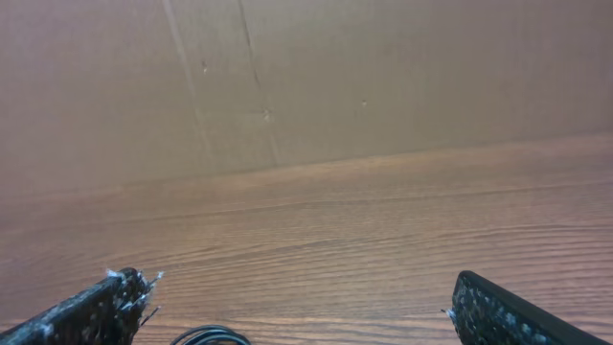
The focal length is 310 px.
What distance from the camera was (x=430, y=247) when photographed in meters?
0.36

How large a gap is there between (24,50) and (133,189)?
1.148ft

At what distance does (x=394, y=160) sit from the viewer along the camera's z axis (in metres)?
0.59

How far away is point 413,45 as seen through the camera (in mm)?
536

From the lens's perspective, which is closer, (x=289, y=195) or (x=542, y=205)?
(x=542, y=205)

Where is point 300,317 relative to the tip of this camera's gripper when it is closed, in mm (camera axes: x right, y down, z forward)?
(-3, 112, 215)

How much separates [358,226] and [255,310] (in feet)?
0.57

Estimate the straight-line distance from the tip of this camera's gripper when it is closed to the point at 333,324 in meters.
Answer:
0.23

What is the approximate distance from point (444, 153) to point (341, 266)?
0.34m

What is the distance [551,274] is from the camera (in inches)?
11.85

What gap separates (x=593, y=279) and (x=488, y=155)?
0.29 meters

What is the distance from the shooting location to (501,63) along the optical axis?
52.9 cm

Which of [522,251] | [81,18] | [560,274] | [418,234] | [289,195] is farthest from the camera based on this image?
[81,18]

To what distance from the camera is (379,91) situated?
0.58m

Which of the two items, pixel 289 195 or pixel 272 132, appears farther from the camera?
pixel 272 132

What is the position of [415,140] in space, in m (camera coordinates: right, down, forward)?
(0.217, -0.059, 0.604)

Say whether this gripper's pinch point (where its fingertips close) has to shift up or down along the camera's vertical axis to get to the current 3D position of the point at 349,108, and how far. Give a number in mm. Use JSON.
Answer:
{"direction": "up", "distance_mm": 154}

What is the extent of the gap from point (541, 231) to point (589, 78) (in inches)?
13.68

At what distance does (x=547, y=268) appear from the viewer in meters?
0.31

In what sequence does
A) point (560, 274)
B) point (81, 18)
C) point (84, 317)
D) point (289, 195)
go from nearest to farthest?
point (84, 317), point (560, 274), point (289, 195), point (81, 18)

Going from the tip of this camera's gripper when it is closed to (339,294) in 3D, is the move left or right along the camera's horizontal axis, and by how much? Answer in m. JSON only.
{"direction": "right", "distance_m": 0.038}

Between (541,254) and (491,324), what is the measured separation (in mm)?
326

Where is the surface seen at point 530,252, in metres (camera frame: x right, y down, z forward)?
(0.243, 0.088, 0.330)

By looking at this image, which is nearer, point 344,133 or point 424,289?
point 424,289

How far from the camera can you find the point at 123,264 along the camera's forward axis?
44.5 cm

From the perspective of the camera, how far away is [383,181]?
0.53 meters

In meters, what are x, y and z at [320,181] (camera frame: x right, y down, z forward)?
(0.030, 0.020, 0.568)
